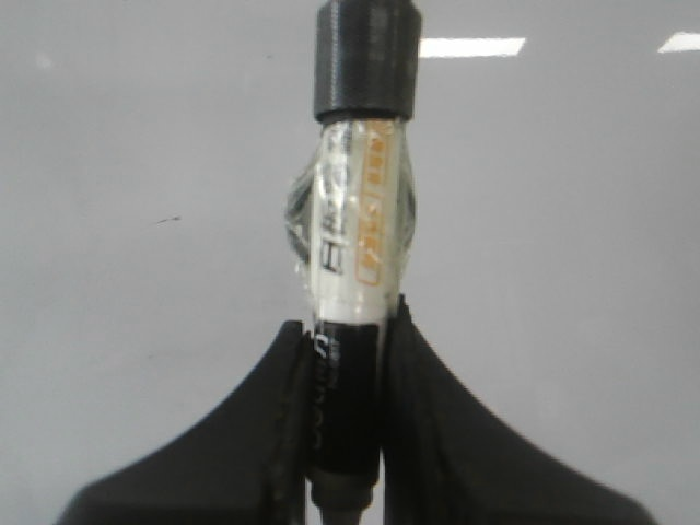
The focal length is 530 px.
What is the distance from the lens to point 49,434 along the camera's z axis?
0.25 meters

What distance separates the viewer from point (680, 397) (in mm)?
277

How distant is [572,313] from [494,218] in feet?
0.21

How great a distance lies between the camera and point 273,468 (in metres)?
0.07

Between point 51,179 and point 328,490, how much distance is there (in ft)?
0.58

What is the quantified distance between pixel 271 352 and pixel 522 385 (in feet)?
0.65

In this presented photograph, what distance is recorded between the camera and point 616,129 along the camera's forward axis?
0.24 meters

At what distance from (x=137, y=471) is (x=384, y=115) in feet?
0.24

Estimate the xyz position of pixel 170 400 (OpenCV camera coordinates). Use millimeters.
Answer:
(-84, 75, 250)

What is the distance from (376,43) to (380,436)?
78 mm

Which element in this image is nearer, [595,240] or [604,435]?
[595,240]

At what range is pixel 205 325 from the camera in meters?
0.24

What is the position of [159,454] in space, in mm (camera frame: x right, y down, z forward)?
(-25, 28, 69)

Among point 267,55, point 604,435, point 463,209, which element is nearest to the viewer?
point 267,55

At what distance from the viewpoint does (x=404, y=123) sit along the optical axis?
0.363 ft

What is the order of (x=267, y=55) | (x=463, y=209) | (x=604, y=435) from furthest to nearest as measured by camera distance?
(x=604, y=435) → (x=463, y=209) → (x=267, y=55)

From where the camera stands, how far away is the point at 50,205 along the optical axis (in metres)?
0.22

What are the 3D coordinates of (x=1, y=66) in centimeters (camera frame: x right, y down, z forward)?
(-13.2, -6.5, 20.4)

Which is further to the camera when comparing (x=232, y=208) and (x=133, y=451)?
(x=133, y=451)

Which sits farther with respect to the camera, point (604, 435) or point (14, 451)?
point (604, 435)

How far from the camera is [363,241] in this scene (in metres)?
0.11

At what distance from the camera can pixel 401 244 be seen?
0.367ft

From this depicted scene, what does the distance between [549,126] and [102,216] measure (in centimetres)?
19.3
